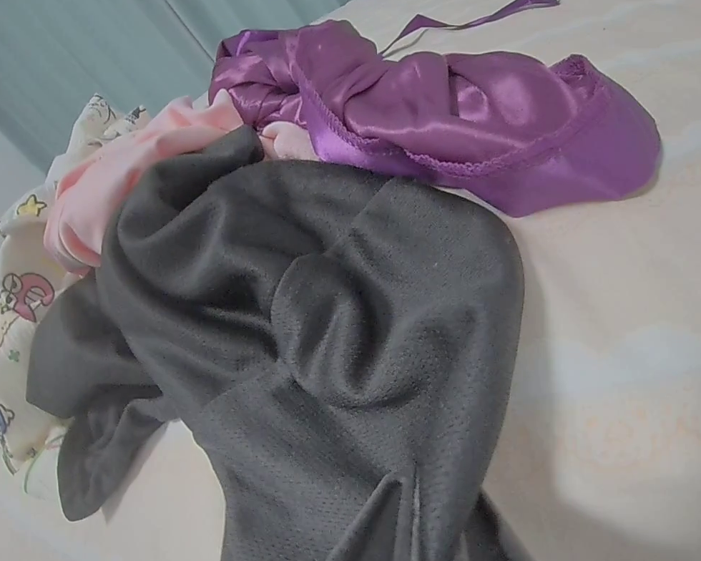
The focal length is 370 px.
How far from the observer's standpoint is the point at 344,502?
8.8cm

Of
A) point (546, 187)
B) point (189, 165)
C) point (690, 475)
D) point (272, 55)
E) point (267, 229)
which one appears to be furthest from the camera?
point (272, 55)

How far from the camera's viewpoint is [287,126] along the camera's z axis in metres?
0.178

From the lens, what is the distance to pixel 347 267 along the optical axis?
0.402 feet

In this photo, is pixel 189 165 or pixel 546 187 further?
pixel 189 165

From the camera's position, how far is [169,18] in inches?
52.20

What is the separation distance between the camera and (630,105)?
9.5 centimetres

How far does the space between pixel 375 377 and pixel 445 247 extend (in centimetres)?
4.5

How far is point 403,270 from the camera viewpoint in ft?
0.376

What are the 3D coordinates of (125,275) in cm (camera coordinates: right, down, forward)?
(-8.8, -0.2, 13.6)

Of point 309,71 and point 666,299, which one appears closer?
point 666,299

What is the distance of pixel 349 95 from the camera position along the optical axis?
0.144m

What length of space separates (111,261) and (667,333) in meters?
0.188

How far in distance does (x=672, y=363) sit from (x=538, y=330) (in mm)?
37

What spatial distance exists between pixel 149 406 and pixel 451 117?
184 millimetres

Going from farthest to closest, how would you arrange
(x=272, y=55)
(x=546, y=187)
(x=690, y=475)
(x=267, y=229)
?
(x=272, y=55) → (x=267, y=229) → (x=546, y=187) → (x=690, y=475)

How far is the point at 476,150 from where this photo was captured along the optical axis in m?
0.110

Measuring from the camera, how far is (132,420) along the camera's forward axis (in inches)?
6.64

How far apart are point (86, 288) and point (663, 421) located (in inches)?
9.19

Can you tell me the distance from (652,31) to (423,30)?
9.00 inches

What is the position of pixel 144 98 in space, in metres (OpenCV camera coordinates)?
(-1.053, -0.886, 1.656)

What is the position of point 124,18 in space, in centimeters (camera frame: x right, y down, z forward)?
(-104.7, -112.9, 133.1)

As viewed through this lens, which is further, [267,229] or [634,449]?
[267,229]
